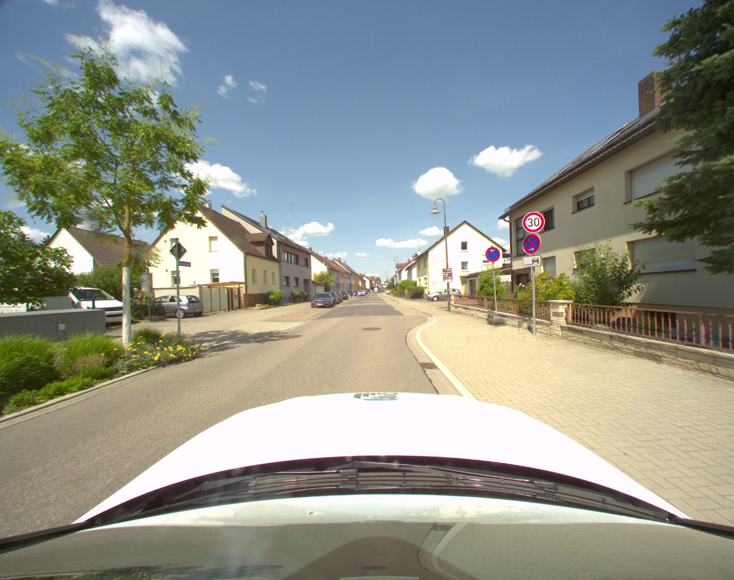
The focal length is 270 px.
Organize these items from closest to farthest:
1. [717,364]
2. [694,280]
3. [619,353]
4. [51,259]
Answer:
1. [717,364]
2. [619,353]
3. [694,280]
4. [51,259]

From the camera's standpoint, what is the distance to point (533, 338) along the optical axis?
24.8 ft

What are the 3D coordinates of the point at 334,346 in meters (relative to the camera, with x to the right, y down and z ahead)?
(-1.07, 1.62, 7.77)

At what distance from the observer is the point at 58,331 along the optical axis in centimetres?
802

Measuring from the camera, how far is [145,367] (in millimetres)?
6079

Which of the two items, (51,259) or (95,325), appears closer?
(95,325)

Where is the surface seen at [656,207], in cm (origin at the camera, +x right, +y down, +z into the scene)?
(533, -150, 515)

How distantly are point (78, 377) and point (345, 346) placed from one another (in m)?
5.52

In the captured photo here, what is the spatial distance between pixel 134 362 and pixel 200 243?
73.6 feet

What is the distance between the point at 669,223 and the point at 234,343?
11943 millimetres

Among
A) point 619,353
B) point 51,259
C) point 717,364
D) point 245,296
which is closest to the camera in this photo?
point 717,364

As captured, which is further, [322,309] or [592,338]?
[322,309]

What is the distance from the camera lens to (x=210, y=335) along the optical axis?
10.5 metres

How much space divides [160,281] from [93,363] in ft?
80.4

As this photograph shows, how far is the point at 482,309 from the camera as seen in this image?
1313 centimetres

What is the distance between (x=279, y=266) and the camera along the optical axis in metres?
34.2

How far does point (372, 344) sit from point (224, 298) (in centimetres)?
1840

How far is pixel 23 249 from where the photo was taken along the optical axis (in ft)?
32.6

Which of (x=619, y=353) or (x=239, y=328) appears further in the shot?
(x=239, y=328)

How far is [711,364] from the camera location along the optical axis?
4.13 meters

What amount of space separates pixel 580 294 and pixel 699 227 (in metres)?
4.14

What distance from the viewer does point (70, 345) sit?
534cm

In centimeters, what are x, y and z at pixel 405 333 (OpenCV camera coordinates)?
(115, 156, 959)
